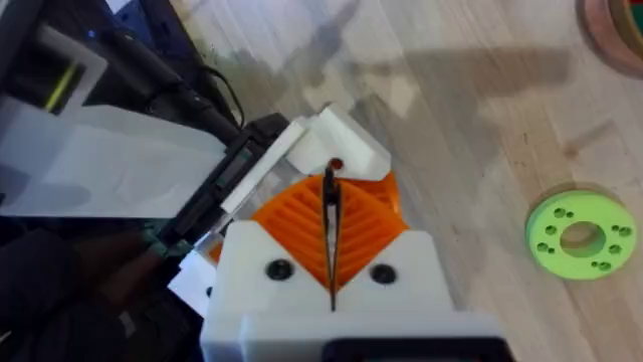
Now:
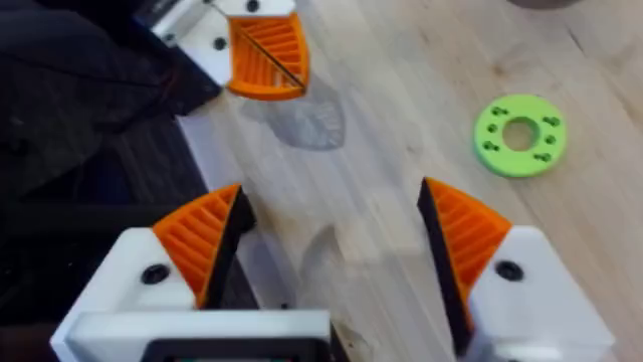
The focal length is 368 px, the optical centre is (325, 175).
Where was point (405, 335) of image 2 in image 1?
out of view
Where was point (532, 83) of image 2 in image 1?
[609, 173]
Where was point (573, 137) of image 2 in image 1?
[641, 236]
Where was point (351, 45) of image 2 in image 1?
[395, 109]
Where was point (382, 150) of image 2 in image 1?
[425, 230]
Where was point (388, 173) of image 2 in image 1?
hidden
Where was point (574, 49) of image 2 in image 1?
out of view
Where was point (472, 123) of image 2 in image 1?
[529, 211]
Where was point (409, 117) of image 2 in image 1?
[458, 198]
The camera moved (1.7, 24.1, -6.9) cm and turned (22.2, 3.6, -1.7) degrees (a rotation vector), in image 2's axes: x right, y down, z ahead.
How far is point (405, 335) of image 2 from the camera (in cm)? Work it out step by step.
Same point in image 1: out of view, so can't triangulate
Estimated depth: about 39.4 cm
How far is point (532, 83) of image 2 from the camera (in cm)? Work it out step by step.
Same point in image 1: (609, 173)
Lens distortion: small
Corrected for the turn = (609, 173) rotated by (-22.2, -3.6, 1.7) degrees = (592, 328)
Parallax in y = 328 - 83 = 245 px
Pixels from centre = 328 - 175 = 153 px
Depth = (focal length * move down - pixels from centre * move ahead) / parallax = (368 * 24.1 - 153 * (-6.9)) / 245 = (8868.8 - (-1055.7)) / 245 = 9924.5 / 245 = 40.5 cm
